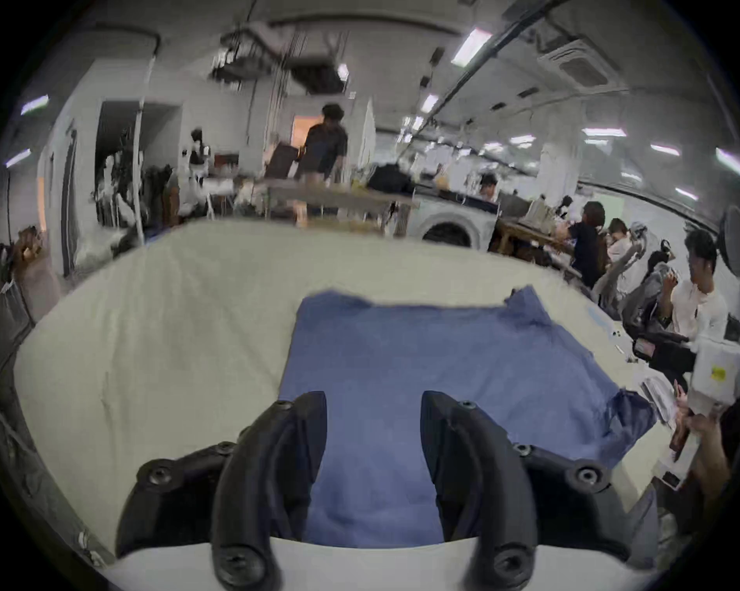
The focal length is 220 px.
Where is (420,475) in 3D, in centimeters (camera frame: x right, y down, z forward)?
(5.2, 18.5, 17.6)

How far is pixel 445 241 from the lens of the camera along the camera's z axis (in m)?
1.315

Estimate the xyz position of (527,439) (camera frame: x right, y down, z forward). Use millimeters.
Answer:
(213, 195, 208)

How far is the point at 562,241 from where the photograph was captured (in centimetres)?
115.9

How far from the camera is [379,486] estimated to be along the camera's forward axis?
6.39 inches

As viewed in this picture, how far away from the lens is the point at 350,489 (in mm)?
156

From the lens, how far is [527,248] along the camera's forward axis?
4.188 feet

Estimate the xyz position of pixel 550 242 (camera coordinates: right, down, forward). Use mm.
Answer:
(1272, -374, 1203)

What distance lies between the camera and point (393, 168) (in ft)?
3.748

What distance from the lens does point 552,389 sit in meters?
0.282

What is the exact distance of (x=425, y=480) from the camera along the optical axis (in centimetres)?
17.2

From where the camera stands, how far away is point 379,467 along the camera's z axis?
0.179 meters
